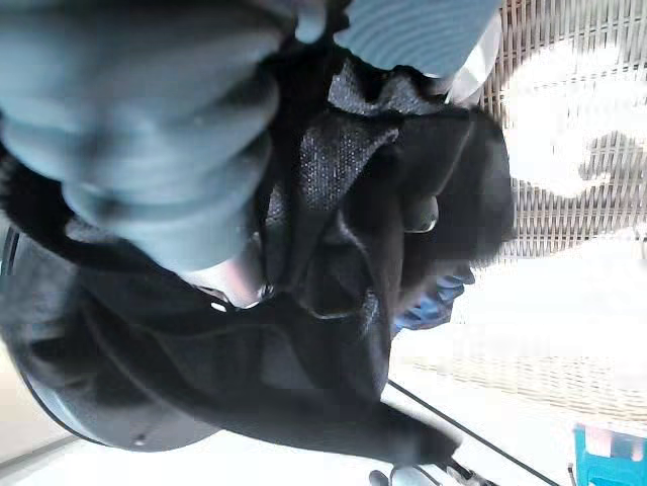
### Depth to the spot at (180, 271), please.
about 7.0 cm

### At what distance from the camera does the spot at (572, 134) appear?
about 26.2 cm

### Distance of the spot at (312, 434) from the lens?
about 10.6 cm

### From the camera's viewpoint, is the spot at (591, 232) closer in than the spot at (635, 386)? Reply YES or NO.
YES

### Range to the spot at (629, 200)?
about 26.7 cm

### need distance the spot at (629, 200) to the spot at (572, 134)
about 7.6 cm

